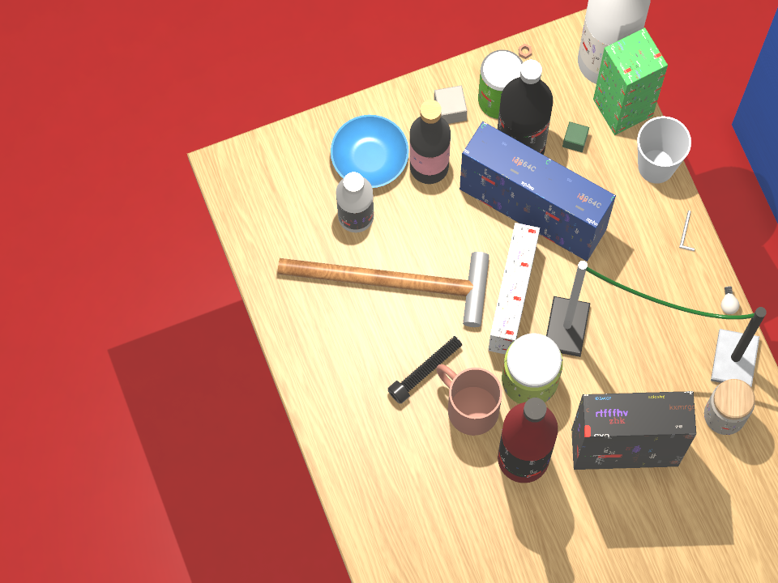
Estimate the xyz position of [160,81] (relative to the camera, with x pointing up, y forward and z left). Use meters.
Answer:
(0.417, 4.319, 0.454)

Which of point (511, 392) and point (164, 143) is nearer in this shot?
point (511, 392)

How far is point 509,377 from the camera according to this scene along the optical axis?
10.240 feet

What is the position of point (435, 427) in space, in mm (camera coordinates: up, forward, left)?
(-201, 3199, -68)

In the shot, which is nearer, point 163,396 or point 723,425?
point 723,425

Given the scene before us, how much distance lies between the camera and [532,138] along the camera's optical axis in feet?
10.474

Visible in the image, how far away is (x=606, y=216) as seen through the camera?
3.174 meters

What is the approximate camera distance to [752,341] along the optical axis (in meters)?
3.218

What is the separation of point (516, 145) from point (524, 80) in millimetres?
140

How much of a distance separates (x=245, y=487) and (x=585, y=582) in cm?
109.9

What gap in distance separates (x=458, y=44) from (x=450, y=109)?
1.061 metres

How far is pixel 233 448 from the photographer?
4101mm

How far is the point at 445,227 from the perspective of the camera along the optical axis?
129.48 inches

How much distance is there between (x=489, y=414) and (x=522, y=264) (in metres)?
0.237

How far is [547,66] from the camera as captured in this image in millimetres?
3364

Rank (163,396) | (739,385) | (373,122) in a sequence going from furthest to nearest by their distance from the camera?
1. (163,396)
2. (373,122)
3. (739,385)

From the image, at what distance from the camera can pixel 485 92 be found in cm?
326.0

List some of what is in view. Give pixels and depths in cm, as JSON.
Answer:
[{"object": "bulb", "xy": [729, 302], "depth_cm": 322.3}, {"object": "jar", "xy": [532, 368], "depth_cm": 310.4}]
